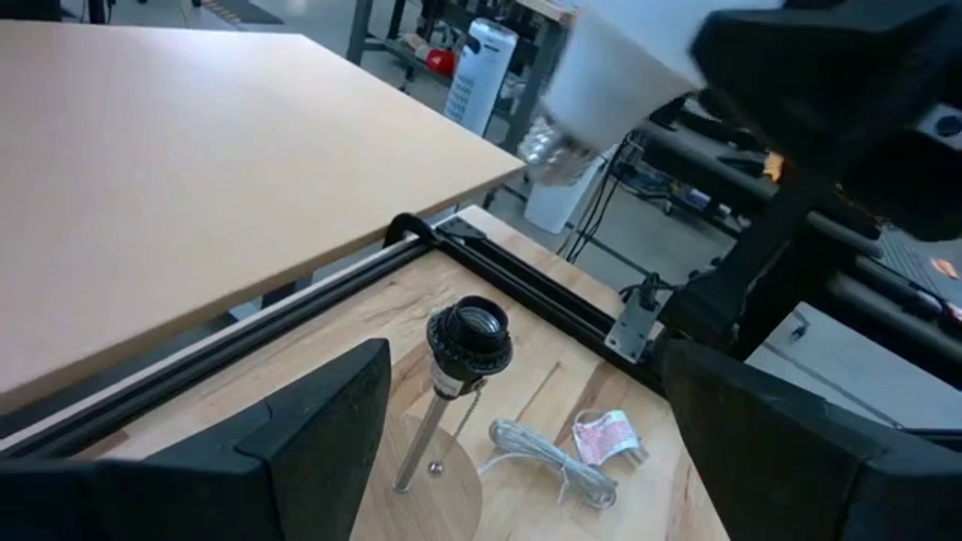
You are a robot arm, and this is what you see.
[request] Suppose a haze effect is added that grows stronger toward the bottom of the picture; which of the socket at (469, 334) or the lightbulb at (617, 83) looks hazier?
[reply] the socket
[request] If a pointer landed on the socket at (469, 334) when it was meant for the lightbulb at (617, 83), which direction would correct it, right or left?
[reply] right
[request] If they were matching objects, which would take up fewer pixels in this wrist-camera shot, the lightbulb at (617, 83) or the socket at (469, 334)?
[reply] the socket
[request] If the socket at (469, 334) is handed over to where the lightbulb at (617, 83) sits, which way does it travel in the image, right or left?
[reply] right
